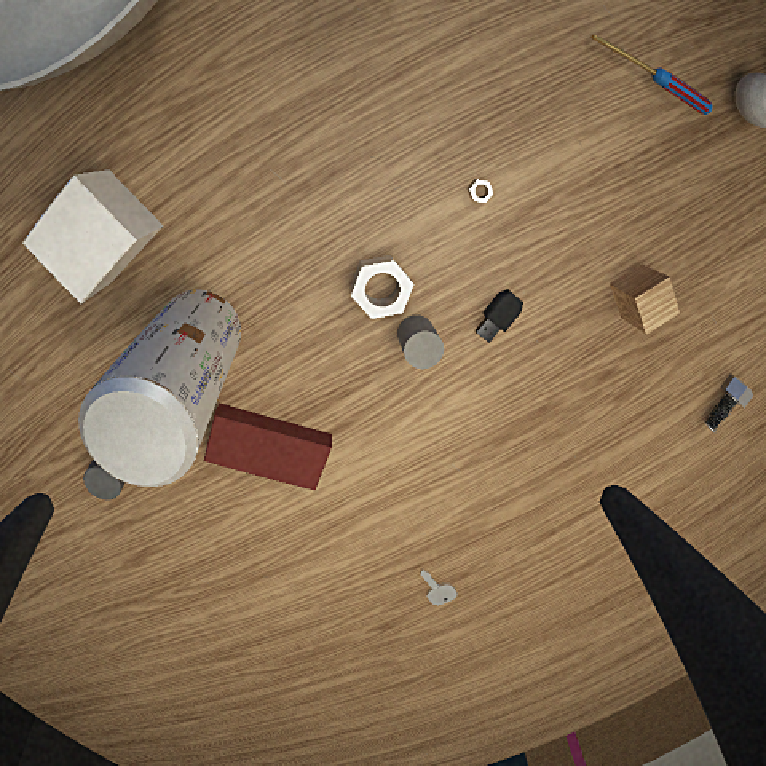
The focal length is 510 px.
Wrist image vertical direction from the tool axis for the block at (91, 233): up
the can at (161, 391) forward distance from tips along the gripper's pointing direction: 10.2 centimeters
the cap at (420, 342) along-axis offset from the fingertips: 20.2 centimeters
shift to point the gripper at the nut at (485, 195): right: 9.5 centimeters / up: 3.1 centimeters
the block at (645, 299) lateral offset from the gripper axis: right: 20.0 centimeters
jaw tip to the plug at (500, 315) distance: 25.2 centimeters
the spot at (474, 187) target offset from the fingertips: right: 8.8 centimeters / up: 3.5 centimeters / forward: 22.8 centimeters
